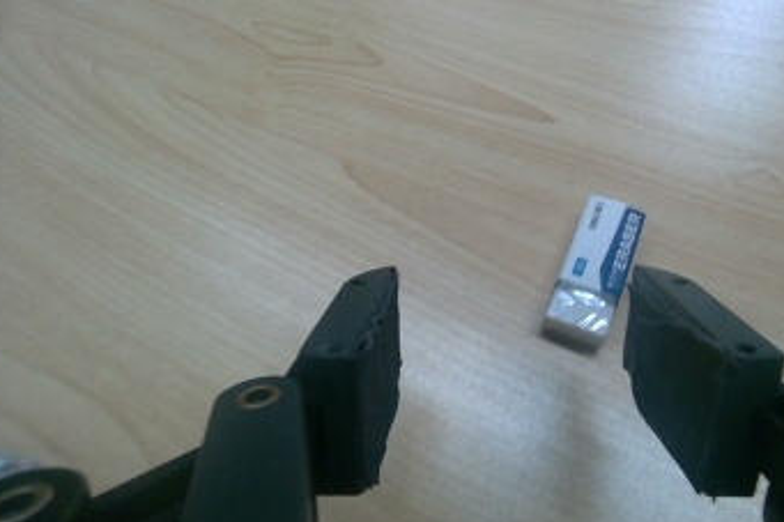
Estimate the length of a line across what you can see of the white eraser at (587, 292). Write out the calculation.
Physical span ≈ 4.4 cm
Edge pixels: (570, 342), (619, 203)
Span in pixels = √((619 - 570)² + (342 - 203)²) = 147 px
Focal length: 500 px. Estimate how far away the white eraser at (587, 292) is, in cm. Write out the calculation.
Depth = focal length × physical span / span in pixels = 500 × 4.4 / 147 = 15.0 cm
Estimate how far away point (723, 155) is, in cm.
17.3
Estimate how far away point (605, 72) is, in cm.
19.3
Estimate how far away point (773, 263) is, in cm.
15.3
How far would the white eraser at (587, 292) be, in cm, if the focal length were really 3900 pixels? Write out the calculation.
Depth = focal length × physical span / span in pixels = 3900 × 4.4 / 147 = 116.7 cm
